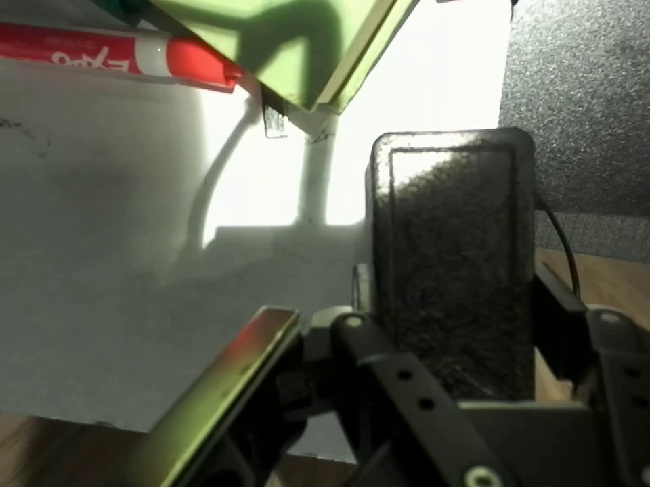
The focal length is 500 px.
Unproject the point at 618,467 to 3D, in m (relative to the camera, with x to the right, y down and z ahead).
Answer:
(0.042, 0.032, 0.068)

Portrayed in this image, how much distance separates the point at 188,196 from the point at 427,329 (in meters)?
0.114

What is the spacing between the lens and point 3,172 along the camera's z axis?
225 mm

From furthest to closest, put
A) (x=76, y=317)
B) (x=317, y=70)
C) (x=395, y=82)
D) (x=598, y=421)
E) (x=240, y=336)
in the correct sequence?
(x=76, y=317)
(x=395, y=82)
(x=317, y=70)
(x=240, y=336)
(x=598, y=421)

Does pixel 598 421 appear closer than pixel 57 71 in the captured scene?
Yes

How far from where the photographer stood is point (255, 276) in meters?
0.212

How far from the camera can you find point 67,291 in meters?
0.225

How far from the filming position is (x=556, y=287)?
5.56 inches

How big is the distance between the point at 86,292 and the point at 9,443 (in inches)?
11.76

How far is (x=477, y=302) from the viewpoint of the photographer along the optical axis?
164mm

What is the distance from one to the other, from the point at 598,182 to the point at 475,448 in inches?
7.61

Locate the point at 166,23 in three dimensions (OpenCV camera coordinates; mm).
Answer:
(-59, -82, 190)

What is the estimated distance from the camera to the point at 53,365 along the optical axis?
0.225 metres

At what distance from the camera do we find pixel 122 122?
0.213 metres

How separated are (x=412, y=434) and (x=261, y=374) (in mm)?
38

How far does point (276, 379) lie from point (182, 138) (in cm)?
13.3

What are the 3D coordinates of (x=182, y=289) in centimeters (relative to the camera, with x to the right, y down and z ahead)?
(-6.0, 1.9, 21.7)

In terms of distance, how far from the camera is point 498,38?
183mm

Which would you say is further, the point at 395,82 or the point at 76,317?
the point at 76,317

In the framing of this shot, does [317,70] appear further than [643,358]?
Yes

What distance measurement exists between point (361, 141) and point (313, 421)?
115 millimetres

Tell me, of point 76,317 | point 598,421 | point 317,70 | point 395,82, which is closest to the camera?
point 598,421

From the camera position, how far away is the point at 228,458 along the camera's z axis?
0.278 ft
